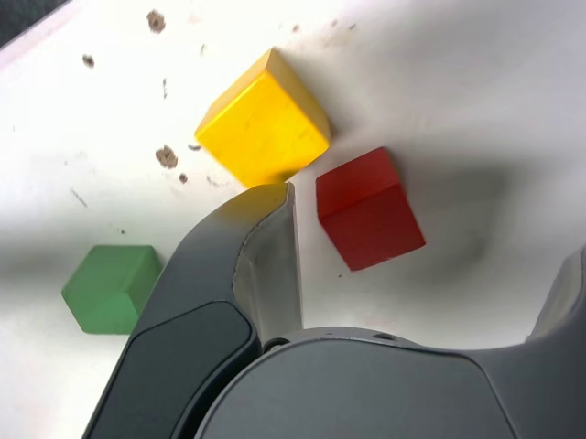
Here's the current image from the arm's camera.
In image terms, the vertical direction the yellow cube @ column 265, row 128 must move to reach the green cube @ column 106, row 293 is down.
Pushing the green cube @ column 106, row 293 to the yellow cube @ column 265, row 128 moves it, in depth from the camera, closer
Horizontally in the image, the red cube @ column 364, row 215 is, relative to the yellow cube @ column 265, row 128, to the right.
Since the red cube @ column 364, row 215 won't move, the green cube @ column 106, row 293 must go to the right in the image to meet it.
Toward the yellow cube @ column 265, row 128, the red cube @ column 364, row 215 must move in the image in this vertical direction: up.
